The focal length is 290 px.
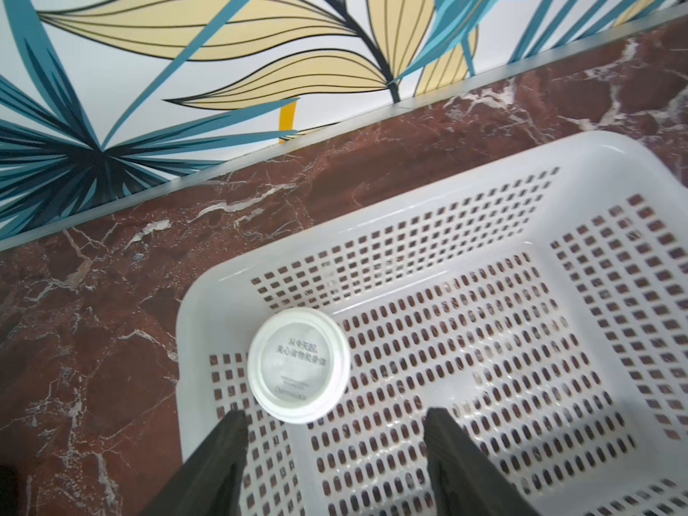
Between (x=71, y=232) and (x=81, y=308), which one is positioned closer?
(x=81, y=308)

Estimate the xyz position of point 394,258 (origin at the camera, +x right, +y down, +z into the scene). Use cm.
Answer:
(4.3, 0.0, 24.8)

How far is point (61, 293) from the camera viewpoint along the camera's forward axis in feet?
1.011

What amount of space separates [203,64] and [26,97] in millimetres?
150

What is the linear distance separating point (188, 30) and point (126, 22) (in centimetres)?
4.4

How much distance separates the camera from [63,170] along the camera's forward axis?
12.03 inches

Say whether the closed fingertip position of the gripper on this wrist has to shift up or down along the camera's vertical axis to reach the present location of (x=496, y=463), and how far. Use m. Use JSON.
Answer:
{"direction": "down", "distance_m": 0.107}

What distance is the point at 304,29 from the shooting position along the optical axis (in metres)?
0.277

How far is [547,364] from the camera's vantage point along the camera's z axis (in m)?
0.263

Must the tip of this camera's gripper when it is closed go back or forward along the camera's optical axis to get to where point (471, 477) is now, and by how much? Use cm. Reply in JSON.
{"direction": "back", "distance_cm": 2.9}

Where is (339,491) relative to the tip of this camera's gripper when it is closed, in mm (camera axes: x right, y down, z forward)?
(-1, 131, 144)

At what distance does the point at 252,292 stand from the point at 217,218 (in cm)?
15.9

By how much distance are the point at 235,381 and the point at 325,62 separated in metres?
0.307

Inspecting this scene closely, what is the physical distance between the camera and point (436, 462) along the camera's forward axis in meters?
0.086

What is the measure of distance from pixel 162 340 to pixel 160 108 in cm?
22.2

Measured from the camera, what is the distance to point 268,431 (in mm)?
217

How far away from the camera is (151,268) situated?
0.313 metres

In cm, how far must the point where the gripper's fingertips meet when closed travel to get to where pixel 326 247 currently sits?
12.4

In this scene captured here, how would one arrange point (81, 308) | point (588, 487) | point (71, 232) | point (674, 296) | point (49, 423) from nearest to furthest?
point (674, 296) → point (588, 487) → point (49, 423) → point (81, 308) → point (71, 232)

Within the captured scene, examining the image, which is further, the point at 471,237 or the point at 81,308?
the point at 81,308

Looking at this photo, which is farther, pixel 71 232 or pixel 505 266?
pixel 71 232

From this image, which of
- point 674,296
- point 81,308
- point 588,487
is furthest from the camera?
point 81,308

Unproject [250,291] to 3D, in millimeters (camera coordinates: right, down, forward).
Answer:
(-68, 23, 206)

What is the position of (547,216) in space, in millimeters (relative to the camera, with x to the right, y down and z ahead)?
(185, -35, 269)

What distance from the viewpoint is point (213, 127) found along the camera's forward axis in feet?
1.073

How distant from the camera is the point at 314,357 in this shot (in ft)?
0.667

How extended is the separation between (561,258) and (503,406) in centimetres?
14.0
